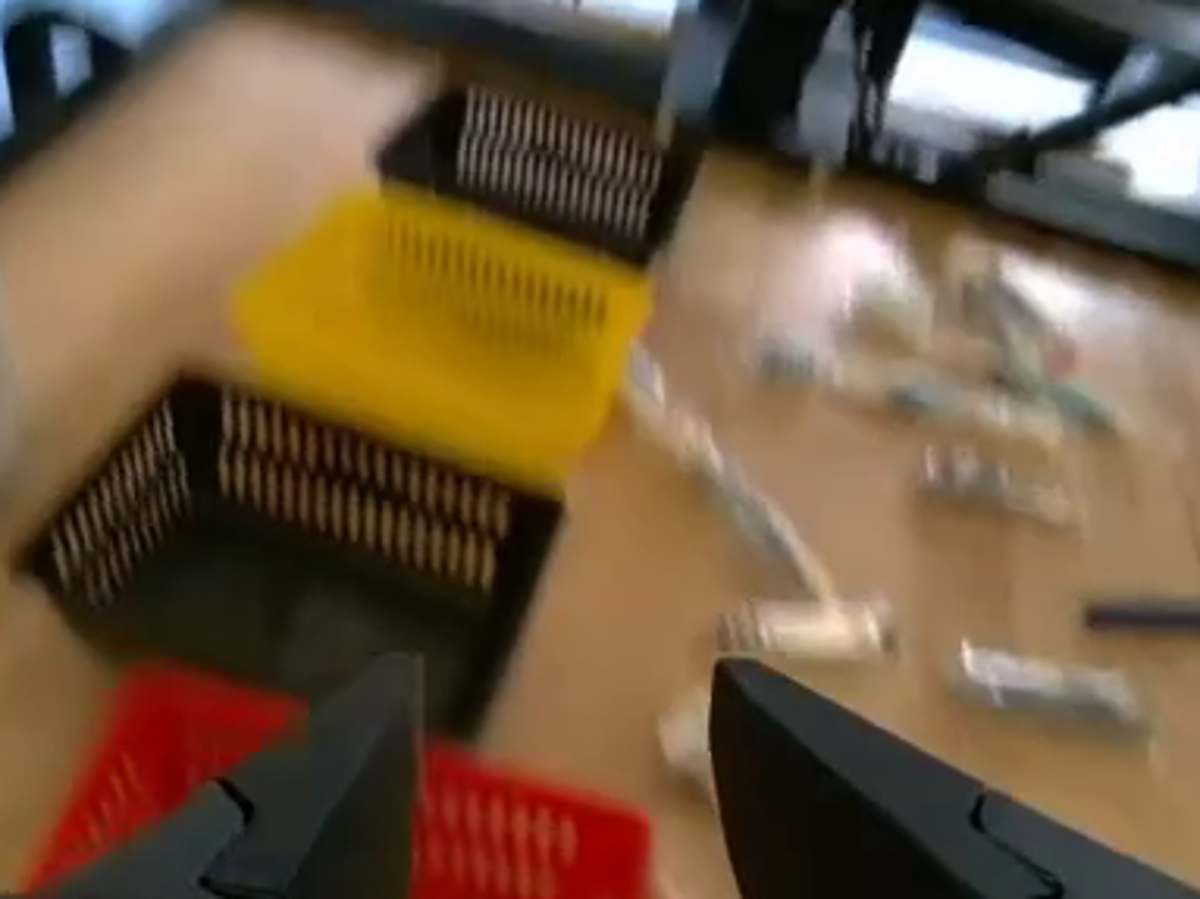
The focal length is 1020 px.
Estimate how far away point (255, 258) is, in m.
0.517
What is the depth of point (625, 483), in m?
0.450
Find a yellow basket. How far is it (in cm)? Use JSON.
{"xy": [437, 324], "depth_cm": 48.8}
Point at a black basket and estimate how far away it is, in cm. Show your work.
Location: (574, 173)
Endpoints: (413, 117), (676, 209)
Apparent size = √((676 − 413)² + (209 − 117)²) = 279 px
Real size ≈ 15.1 cm
Depth = focal length × real size / apparent size = 1020 × 15.1 / 279 = 55.2 cm
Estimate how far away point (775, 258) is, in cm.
59.7
